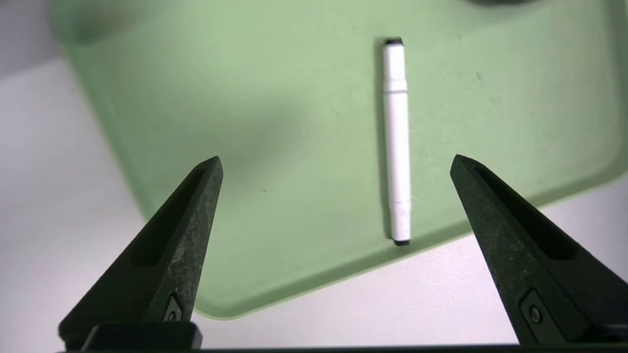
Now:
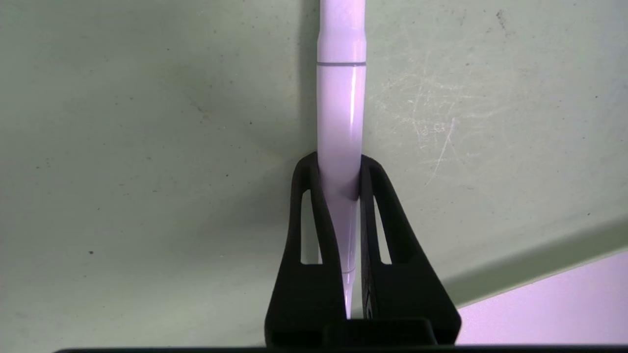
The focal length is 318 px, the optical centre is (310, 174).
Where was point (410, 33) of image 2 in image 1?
[439, 81]
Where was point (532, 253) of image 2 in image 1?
hidden
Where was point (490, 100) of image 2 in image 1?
[478, 112]
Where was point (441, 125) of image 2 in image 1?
[455, 123]
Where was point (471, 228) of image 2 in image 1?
hidden
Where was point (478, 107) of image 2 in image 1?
[472, 115]
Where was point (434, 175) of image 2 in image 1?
[453, 148]
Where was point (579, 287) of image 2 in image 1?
hidden
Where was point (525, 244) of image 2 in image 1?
hidden
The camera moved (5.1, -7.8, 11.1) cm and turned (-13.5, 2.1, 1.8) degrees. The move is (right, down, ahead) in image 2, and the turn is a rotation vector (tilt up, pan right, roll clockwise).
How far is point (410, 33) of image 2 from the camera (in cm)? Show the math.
Match in image 1: (439, 81)
Lens distortion: small
Corrected for the turn = (439, 81) rotated by (13.5, -2.1, -1.8) degrees = (434, -10)
Shift in y = -10 − 33 = -43 px
Pixels from centre = -10 − 174 = -184 px
Depth = (focal length × move down − pixels from centre × move ahead) / shift = (318 × (-7.8) − (-184) × 11.1) / (-43) = (-2480.4 − (-2042.4)) / (-43) = -438 / (-43) = 10.2 cm
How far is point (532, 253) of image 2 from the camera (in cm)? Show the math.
Match in image 1: hidden, so can't triangulate
Depth ≈ 13.9 cm
